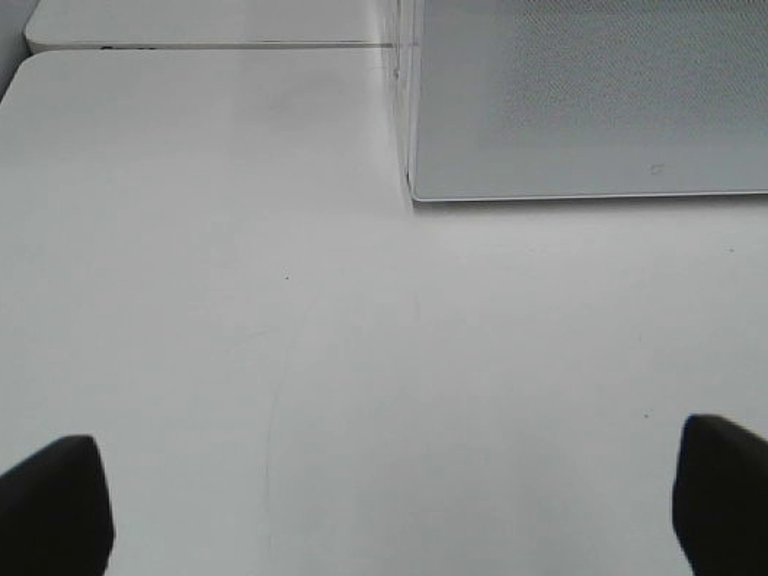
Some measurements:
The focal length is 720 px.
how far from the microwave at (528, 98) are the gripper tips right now about 0.409 m
